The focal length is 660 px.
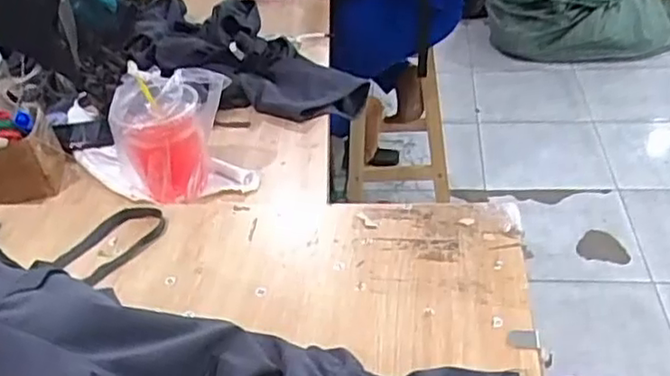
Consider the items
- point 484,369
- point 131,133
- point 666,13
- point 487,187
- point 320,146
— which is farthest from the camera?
point 666,13

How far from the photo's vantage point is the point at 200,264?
744 millimetres

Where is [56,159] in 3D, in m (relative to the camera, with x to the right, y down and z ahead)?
(-0.404, -0.042, 0.967)

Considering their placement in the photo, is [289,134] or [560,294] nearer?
[289,134]

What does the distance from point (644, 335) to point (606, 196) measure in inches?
19.76

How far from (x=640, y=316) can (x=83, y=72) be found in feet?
4.323

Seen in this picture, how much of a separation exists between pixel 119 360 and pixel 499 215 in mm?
452

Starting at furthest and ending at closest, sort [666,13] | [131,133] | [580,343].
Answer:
[666,13] → [580,343] → [131,133]

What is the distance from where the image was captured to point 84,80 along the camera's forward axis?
1.128 metres

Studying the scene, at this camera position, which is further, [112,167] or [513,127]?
[513,127]

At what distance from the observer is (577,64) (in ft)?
7.651

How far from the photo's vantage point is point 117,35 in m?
1.250

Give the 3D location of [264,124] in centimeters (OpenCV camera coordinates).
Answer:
(-11.1, -9.9, 104.5)

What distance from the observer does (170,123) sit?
83.4 cm

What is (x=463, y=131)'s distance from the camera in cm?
223.4

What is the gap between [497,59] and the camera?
2.531 meters

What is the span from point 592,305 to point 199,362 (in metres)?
1.287

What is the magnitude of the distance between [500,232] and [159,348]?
405 mm

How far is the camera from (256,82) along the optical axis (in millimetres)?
1113

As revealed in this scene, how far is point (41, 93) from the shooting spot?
1.183 m

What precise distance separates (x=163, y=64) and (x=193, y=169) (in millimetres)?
312

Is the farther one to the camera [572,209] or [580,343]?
[572,209]

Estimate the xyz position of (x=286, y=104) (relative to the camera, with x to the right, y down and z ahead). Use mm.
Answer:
(-79, -138, 1093)
